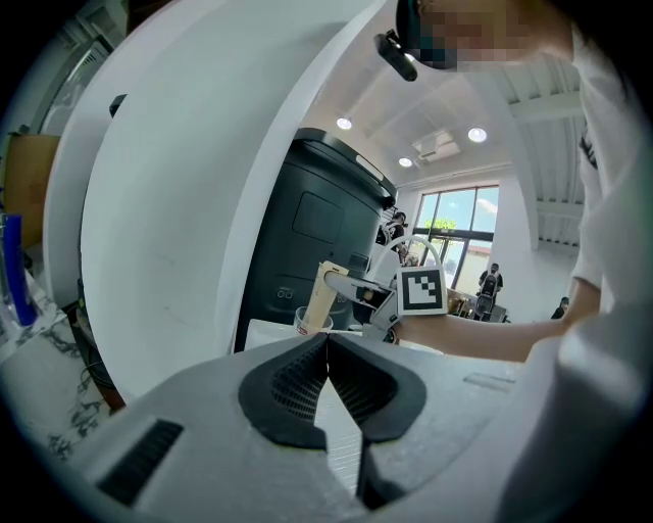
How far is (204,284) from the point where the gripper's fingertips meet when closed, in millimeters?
126

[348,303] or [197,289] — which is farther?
[348,303]

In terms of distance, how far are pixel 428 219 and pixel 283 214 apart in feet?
22.112

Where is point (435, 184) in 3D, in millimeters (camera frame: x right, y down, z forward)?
(4209, -2887, 4960)

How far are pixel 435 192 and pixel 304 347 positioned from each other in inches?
289.80

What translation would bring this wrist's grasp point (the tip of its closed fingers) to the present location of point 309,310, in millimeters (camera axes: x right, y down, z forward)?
(-42, 49, 185)

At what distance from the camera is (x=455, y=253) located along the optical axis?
438.7 centimetres

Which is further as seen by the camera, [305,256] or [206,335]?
[305,256]

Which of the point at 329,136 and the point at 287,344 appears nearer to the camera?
the point at 287,344

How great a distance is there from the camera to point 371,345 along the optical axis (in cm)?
8.6

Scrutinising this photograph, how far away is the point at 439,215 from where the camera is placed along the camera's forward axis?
509.1 cm

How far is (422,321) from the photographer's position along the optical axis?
0.191m

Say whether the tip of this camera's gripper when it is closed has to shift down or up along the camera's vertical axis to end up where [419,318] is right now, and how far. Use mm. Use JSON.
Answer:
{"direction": "down", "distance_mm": 32}

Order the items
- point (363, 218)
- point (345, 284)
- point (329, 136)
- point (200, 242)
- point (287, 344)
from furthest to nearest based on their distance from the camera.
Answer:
point (363, 218)
point (329, 136)
point (345, 284)
point (200, 242)
point (287, 344)

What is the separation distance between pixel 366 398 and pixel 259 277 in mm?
409

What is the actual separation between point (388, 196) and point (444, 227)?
5.999 meters

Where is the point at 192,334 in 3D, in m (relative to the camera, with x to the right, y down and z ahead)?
(-0.143, 0.081, 0.123)

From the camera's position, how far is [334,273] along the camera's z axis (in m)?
0.277

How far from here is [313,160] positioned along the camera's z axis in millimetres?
412

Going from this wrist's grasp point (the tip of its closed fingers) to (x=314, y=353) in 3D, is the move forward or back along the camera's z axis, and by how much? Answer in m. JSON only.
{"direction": "back", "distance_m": 0.023}

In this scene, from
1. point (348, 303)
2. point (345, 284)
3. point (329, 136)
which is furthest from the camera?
point (348, 303)

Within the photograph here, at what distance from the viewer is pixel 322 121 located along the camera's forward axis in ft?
13.863

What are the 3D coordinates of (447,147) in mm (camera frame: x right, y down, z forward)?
(3925, -3620, 3618)

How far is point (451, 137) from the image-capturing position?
3172 millimetres

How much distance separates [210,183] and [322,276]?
0.224m

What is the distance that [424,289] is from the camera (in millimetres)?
179

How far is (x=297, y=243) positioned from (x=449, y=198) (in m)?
6.779
